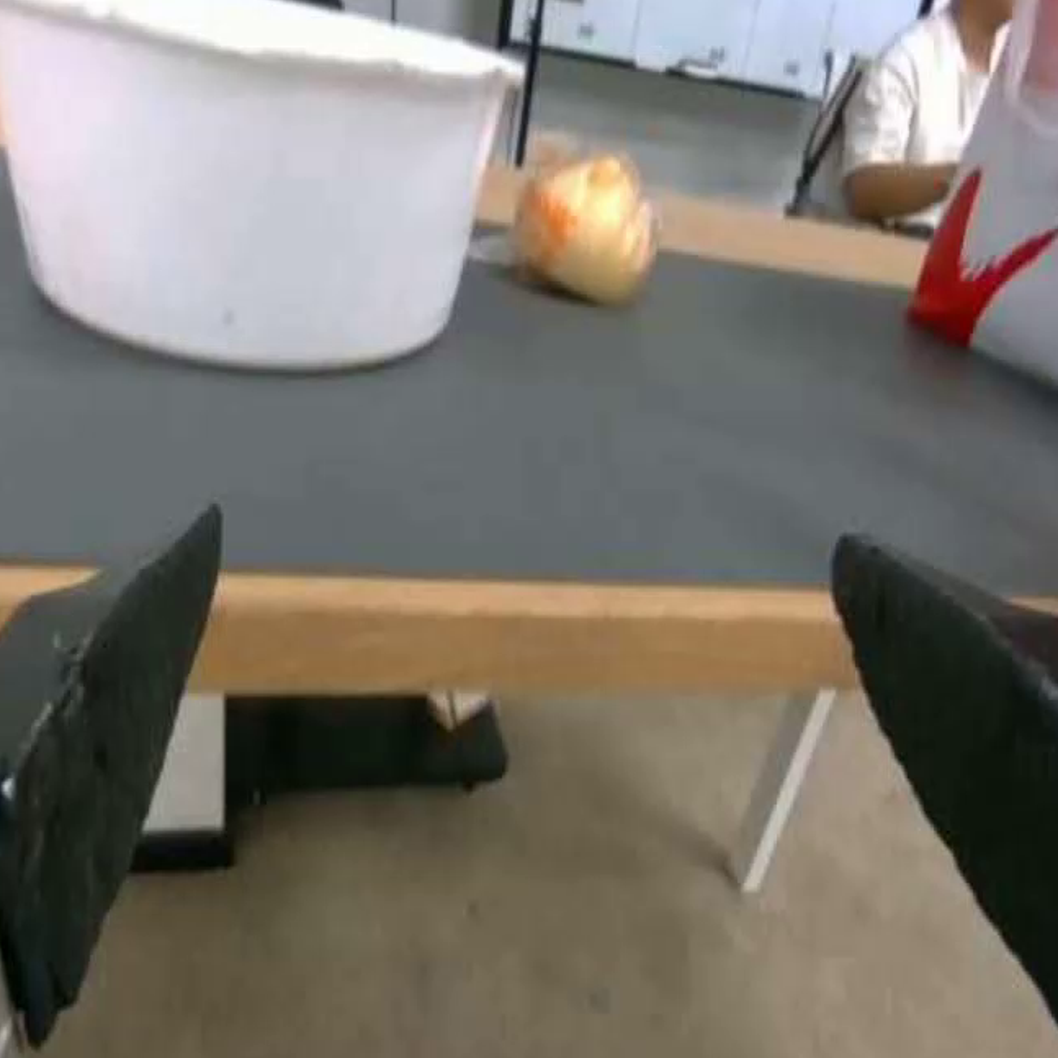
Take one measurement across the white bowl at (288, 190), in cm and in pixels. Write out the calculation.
Physical size ≈ 18.7 cm
Endpoints: (2, 123), (470, 233)
Apparent size = √((470 - 2)² + (233 - 123)²) = 481 px
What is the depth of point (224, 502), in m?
0.255
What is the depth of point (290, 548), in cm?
24.7
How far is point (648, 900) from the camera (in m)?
1.221
